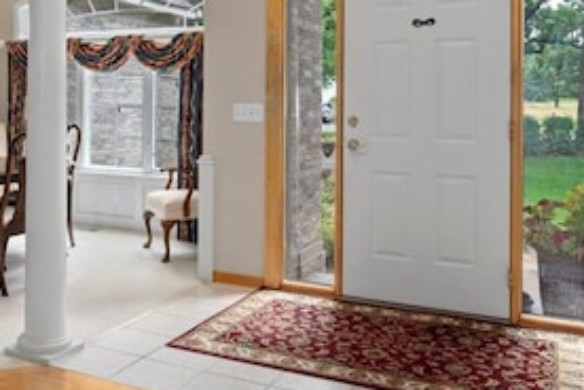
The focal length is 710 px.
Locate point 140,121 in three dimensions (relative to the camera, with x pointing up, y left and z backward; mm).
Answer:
(693, 1443, -6578)

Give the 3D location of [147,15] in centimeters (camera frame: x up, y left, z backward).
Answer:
(165, 134, -632)

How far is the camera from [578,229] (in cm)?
415

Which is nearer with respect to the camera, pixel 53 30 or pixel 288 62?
pixel 53 30

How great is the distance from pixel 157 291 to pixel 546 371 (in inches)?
86.3

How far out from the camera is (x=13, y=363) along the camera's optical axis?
3167 mm

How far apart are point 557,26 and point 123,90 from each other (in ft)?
13.0

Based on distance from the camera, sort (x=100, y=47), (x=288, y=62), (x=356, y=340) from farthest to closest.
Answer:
(x=100, y=47)
(x=288, y=62)
(x=356, y=340)

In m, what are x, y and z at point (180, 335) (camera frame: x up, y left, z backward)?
(-0.71, 0.58, -3.66)

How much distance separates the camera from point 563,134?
4084 millimetres

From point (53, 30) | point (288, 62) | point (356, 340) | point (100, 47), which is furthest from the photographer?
point (100, 47)

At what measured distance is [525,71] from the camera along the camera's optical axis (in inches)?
162

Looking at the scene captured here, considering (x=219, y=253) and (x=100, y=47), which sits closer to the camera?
(x=219, y=253)

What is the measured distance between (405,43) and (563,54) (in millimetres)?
812

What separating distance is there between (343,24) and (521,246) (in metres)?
1.60

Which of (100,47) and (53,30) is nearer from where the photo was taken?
(53,30)

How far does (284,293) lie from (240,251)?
40cm

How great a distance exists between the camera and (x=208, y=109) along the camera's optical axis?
467cm

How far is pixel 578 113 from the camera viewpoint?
404cm

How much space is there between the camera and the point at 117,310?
13.2ft

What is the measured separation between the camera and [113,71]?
21.2ft

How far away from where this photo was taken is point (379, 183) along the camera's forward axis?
4.38 meters

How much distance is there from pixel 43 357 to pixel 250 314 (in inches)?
49.3
